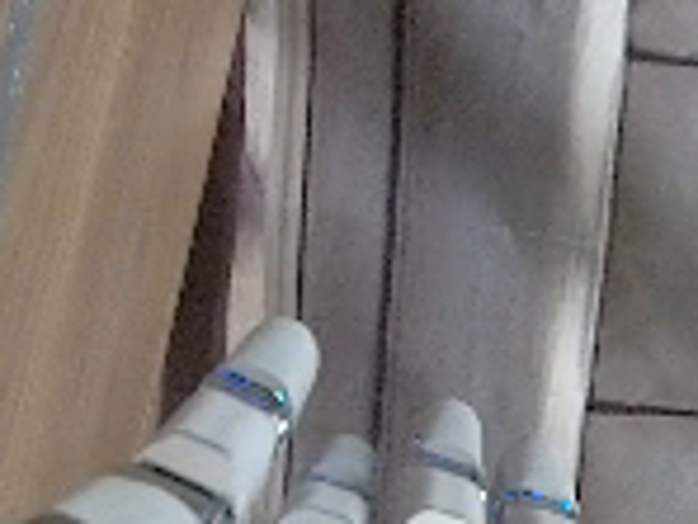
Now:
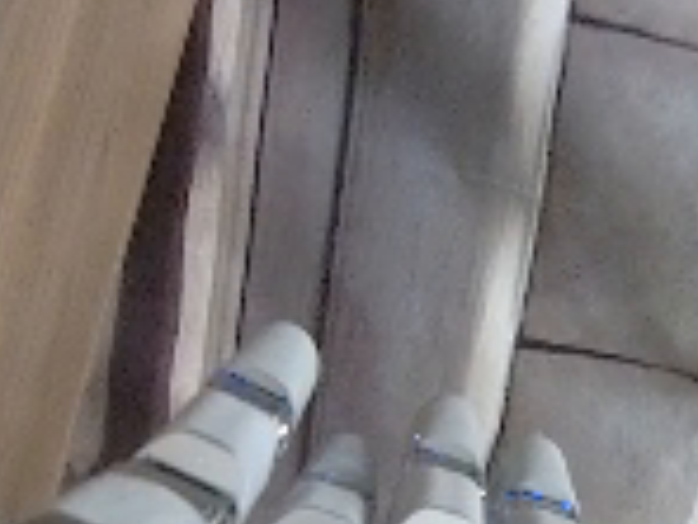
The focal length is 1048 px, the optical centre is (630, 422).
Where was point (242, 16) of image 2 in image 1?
[277, 86]
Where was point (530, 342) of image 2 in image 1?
[602, 405]
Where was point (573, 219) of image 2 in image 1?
[641, 269]
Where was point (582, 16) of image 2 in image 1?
[640, 52]
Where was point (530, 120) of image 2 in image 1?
[589, 167]
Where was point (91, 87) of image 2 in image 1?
[131, 167]
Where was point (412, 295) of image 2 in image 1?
[473, 366]
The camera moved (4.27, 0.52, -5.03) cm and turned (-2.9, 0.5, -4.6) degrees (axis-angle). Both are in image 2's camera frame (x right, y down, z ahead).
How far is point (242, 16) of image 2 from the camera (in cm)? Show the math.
Same point in image 1: (277, 86)
Lens distortion: small, but non-square pixels can throw off triangulation
Depth by eye ≈ 59.9 cm
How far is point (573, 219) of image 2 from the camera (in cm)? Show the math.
Same point in image 1: (641, 269)
Lens distortion: small, but non-square pixels can throw off triangulation
Depth by eye ≈ 63.8 cm
